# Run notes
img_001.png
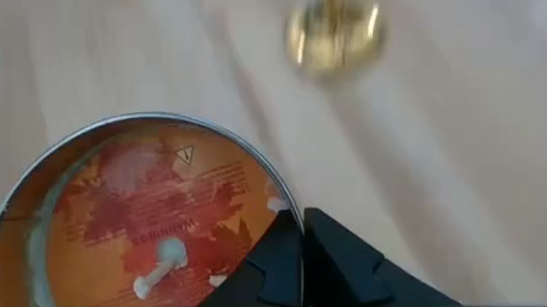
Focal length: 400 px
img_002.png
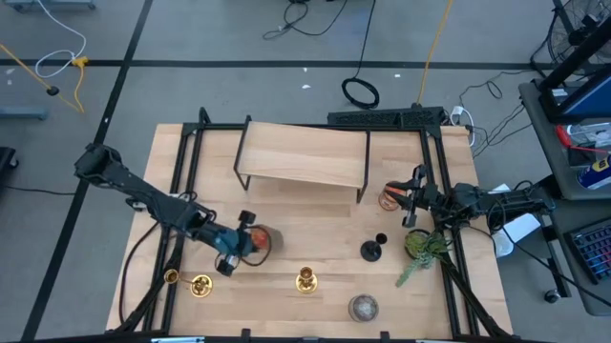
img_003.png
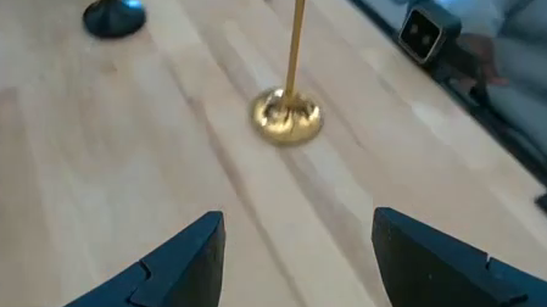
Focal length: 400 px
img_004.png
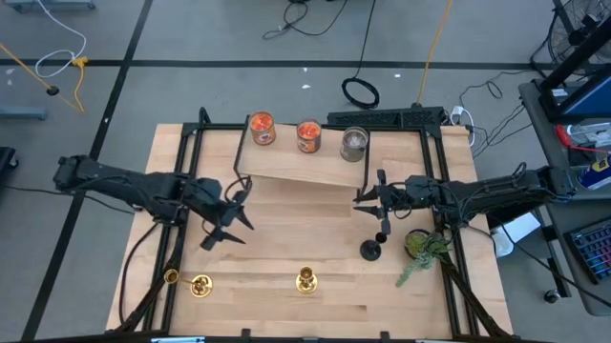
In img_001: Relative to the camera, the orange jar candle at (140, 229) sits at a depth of 12 cm.
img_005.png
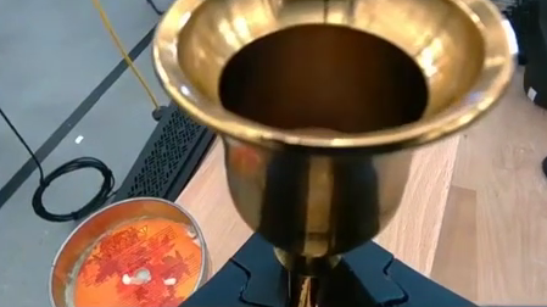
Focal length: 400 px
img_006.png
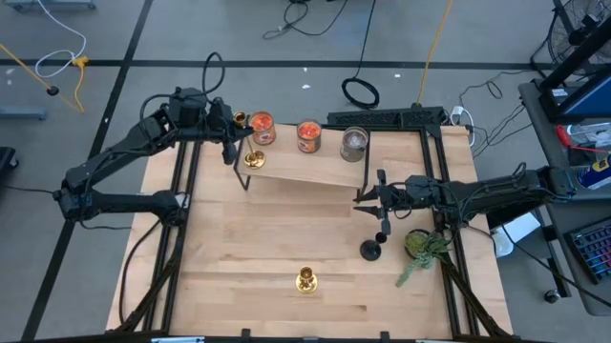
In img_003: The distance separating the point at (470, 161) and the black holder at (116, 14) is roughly 39 cm.
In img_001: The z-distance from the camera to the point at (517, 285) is 20 cm.
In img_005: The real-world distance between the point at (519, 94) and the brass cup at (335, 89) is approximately 64 cm.
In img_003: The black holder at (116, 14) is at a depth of 42 cm.
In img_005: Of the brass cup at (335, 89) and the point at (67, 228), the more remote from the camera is the point at (67, 228).
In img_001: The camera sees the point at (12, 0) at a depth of 36 cm.
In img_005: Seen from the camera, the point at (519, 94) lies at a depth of 61 cm.
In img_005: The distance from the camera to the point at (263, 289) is 6 cm.
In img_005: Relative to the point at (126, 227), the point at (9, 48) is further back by 217 cm.
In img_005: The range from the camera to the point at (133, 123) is 189 cm.
